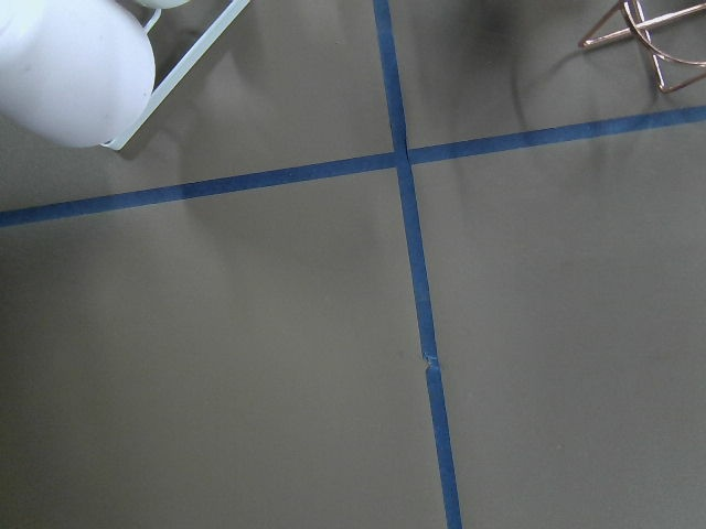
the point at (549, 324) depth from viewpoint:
336 mm
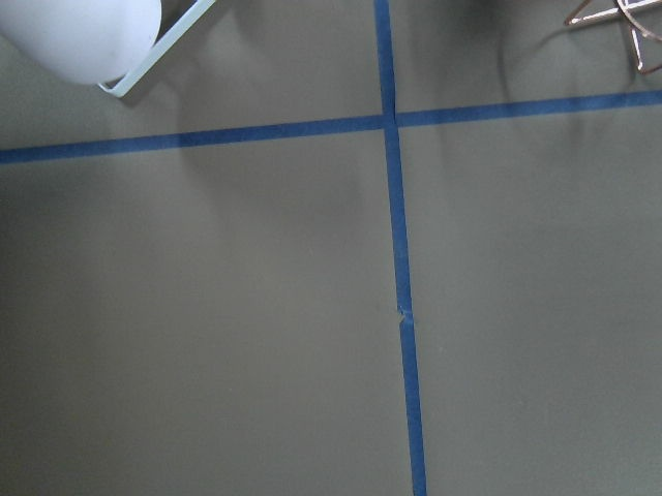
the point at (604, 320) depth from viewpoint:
333 mm
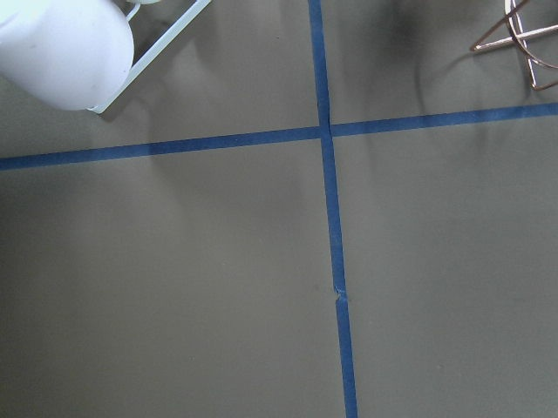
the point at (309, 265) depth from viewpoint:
336 mm
